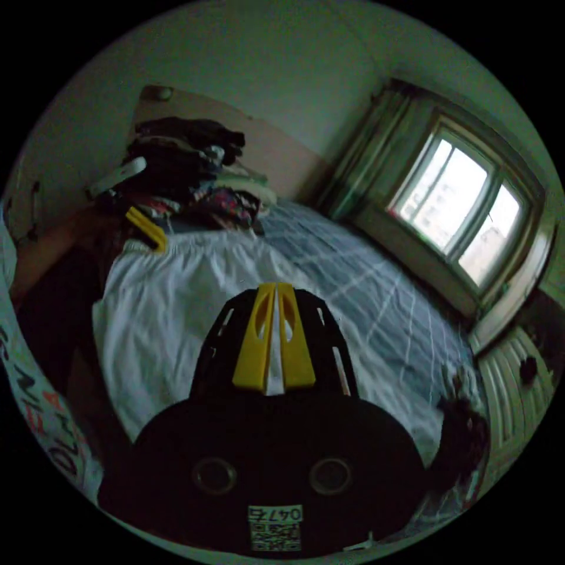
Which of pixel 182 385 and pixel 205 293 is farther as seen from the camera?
pixel 205 293

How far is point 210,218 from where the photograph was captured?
675 millimetres

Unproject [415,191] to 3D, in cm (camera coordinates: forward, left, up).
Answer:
(183.0, -210.0, 150.0)

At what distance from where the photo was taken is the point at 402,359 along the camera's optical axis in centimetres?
60.4

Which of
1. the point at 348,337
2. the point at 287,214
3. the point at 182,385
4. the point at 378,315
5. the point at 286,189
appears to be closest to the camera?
the point at 182,385

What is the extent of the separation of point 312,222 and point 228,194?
1.000 meters

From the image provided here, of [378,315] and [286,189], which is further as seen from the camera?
[286,189]

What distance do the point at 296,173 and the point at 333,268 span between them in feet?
5.130

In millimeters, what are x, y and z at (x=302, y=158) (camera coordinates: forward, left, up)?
(1655, -255, 1575)

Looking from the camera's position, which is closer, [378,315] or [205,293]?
[205,293]

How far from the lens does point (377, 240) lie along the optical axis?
221.3 centimetres

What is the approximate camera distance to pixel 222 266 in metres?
0.499

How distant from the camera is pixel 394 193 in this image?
6.020 ft

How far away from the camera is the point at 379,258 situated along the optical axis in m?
1.750

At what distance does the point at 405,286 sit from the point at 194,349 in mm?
1910

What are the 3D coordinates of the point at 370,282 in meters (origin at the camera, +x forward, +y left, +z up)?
(1.058, -0.618, 0.030)

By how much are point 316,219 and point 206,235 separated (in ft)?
4.719

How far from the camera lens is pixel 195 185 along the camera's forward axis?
1.990ft

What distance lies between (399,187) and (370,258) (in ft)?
4.511

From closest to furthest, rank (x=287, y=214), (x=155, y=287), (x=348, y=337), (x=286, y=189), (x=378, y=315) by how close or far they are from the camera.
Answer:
(x=155, y=287) < (x=348, y=337) < (x=378, y=315) < (x=287, y=214) < (x=286, y=189)

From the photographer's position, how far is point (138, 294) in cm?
30.2

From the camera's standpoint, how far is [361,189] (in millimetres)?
1950

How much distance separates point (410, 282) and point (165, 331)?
92.25 inches
